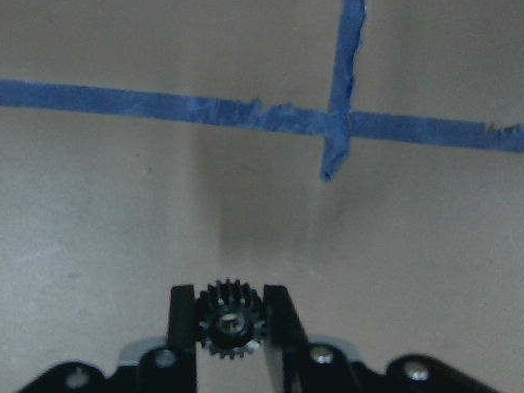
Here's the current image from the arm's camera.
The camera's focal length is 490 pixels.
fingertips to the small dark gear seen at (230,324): 0.3 in.
